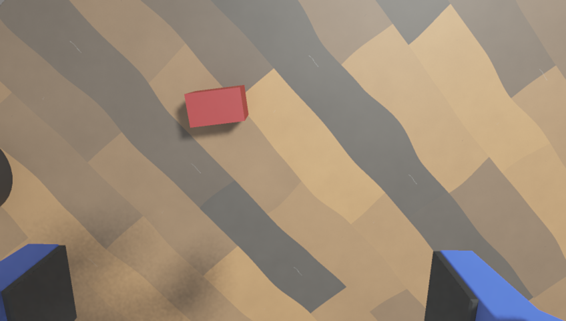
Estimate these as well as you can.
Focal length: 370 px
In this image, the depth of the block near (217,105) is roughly 12.0 inches.
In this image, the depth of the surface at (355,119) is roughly 13.9 inches.
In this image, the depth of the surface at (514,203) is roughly 14.8 inches.
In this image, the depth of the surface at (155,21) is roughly 12.9 inches.
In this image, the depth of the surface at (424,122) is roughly 13.9 inches.
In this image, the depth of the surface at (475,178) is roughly 14.5 inches.
